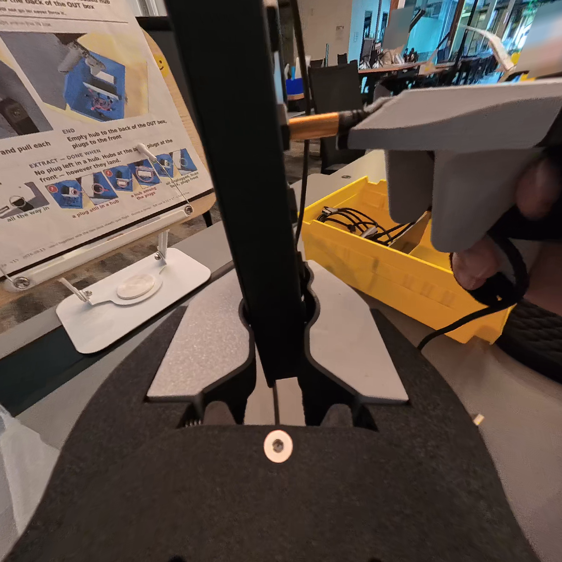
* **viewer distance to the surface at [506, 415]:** 24 centimetres
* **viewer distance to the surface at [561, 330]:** 29 centimetres
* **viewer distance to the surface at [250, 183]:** 7 centimetres
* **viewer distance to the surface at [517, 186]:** 9 centimetres
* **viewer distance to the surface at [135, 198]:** 30 centimetres
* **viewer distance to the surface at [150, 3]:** 315 centimetres
